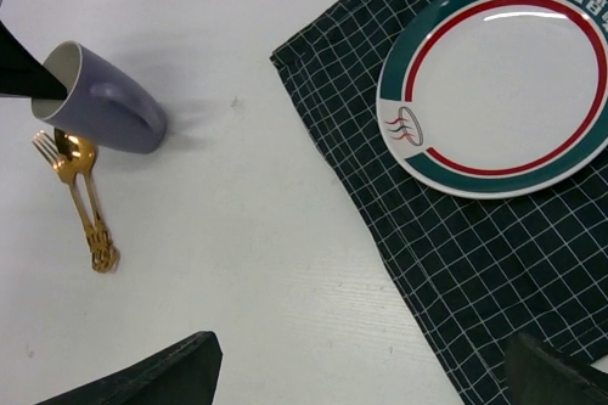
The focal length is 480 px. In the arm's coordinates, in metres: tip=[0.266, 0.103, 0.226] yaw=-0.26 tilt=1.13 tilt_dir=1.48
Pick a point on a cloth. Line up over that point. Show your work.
Cloth: at (607, 262)
Spot straight below the gripper: (469, 370)
Offset right in the picture ≈ 0.100 m
Offset up in the picture ≈ 0.071 m
Picture right, in the arm's axes = (cos(yaw), sin(yaw)) = (cos(-0.26), sin(-0.26)) = (0.966, -0.257)
Picture up, in the arm's axes = (-sin(yaw), cos(yaw)) = (0.257, 0.966)
Move = offset right · picture right + offset up · picture up = 0.100 · (0.966, -0.257) + 0.071 · (0.257, 0.966) = (0.115, 0.043) m
New position = tip + move = (0.266, 0.103) + (0.115, 0.043) = (0.381, 0.146) m
Length of the move = √(0.115² + 0.043²) = 0.123 m
Lined up to begin with (within 0.02 m)? 0.123 ≥ 0.02, so no
